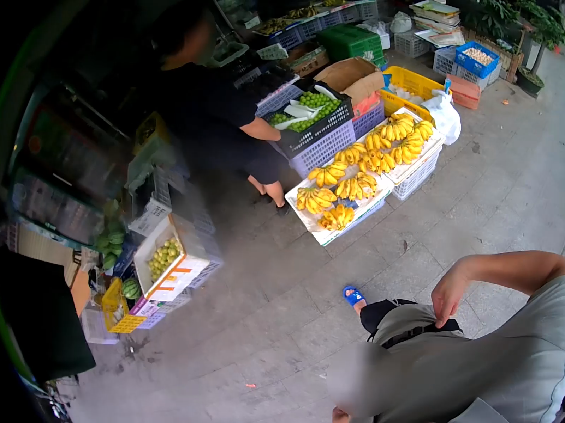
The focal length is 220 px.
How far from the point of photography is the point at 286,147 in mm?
1195

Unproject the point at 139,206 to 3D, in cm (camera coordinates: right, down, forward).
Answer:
(-122.6, -4.7, 156.8)

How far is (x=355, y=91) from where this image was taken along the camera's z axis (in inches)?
49.38

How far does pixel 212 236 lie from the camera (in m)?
1.898

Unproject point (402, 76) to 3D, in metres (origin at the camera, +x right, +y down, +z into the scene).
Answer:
(1.060, -1.261, 1.500)

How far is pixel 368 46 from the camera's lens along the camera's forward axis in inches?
53.49

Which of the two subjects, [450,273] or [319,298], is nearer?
[450,273]

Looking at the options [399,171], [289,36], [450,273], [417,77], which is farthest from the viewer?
[289,36]

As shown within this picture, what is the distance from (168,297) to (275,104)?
5.687 ft

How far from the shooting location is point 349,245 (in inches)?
57.86

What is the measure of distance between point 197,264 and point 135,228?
1.880ft

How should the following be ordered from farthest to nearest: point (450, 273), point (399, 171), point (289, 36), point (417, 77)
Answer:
point (289, 36)
point (417, 77)
point (399, 171)
point (450, 273)

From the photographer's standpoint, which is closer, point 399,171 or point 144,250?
point 399,171

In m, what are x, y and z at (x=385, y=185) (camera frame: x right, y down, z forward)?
(0.617, -0.157, 1.204)

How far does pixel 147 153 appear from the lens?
1800 mm

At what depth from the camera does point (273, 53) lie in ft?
4.705

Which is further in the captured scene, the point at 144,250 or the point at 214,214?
the point at 214,214

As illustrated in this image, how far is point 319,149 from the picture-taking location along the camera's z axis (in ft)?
4.344

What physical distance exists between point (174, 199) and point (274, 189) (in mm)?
839

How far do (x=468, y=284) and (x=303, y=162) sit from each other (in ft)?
4.527

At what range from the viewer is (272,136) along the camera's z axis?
1016 millimetres

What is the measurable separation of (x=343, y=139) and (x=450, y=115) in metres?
0.889

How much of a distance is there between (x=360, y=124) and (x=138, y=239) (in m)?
2.114
